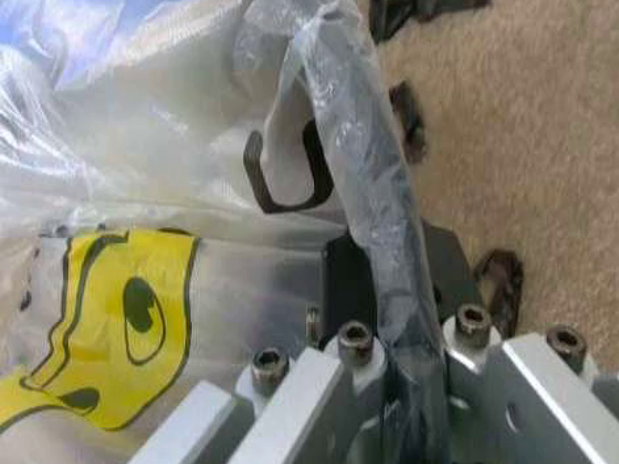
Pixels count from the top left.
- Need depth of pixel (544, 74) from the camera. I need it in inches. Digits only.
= 13.9
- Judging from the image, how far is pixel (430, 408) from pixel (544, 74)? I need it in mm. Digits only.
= 343
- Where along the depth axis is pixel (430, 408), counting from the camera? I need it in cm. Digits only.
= 8.8
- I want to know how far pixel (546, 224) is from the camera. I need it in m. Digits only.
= 0.329
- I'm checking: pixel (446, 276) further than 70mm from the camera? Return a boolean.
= True
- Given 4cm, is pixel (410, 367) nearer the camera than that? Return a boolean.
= False
